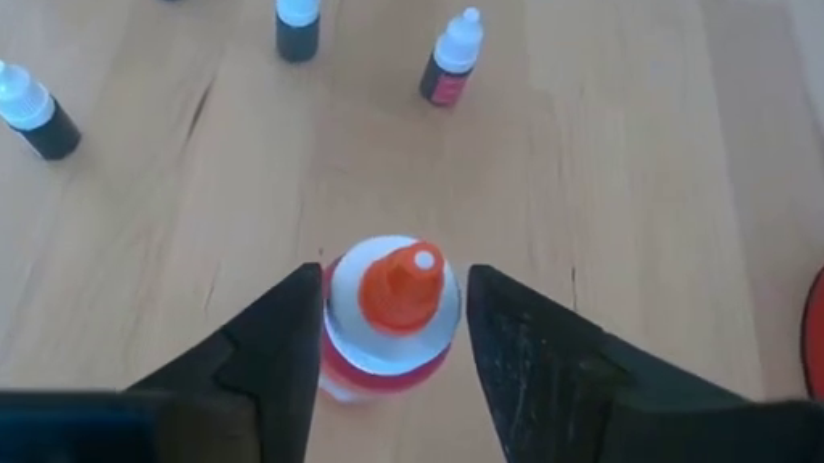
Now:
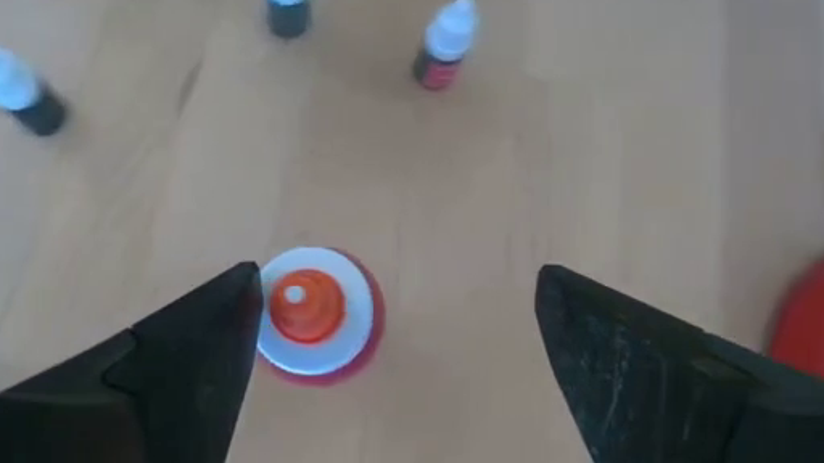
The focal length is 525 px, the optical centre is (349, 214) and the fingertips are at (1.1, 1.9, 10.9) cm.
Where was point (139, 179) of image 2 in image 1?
[150, 199]
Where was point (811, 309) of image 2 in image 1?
out of view
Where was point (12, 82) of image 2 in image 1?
[26, 100]
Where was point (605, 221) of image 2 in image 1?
[620, 222]
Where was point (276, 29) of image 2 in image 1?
[285, 54]
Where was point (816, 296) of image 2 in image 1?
out of view
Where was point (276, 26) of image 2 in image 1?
[285, 51]
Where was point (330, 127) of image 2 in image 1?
[343, 143]
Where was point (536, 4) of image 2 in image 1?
[534, 22]
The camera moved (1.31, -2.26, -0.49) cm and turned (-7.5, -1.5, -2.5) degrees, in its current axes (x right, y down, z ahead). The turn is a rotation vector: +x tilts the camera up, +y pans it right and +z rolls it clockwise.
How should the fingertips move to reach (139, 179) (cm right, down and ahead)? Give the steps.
Match in image 1: (150, 199)
Lens distortion: small
Without the rotation = (150, 199) rotated by (7.5, 1.5, 2.5) degrees = (165, 122)
Parallax in y = 122 − 179 = -57 px
Pixels from centre = 122 − 214 = -92 px
Depth = (focal length × move down − pixels from centre × move ahead) / parallax = (525 × (-2.26) − (-92) × (-0.49)) / (-57) = (-1186.5 − 45.08) / (-57) = -1231.58 / (-57) = 21.6 cm
Right of the camera = (x − centre x) × depth / focal length = (139 − 349) × 21.6 / 525 = -8.6 cm
Down from the camera = (y − centre y) × depth / focal length = (179 − 214) × 21.6 / 525 = -1.4 cm
From the fingertips = (right, down, depth) − fingertips = (-8.6, -1.4, 21.6) − (1.1, 1.9, 10.9) = (-9.7, -3.3, 10.7) cm
Between the fingers? no
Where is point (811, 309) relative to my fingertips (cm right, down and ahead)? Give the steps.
Match in image 1: out of view, so can't triangulate
Depth by eye ≈ 20.4 cm
Right of the camera ≈ 18.2 cm
Down from the camera ≈ 3.7 cm
From the fingertips = (right, down, depth) − fingertips = (18.2, 3.7, 20.4) − (1.1, 1.9, 10.9) = (17.1, 1.8, 9.5) cm
Between the fingers? no
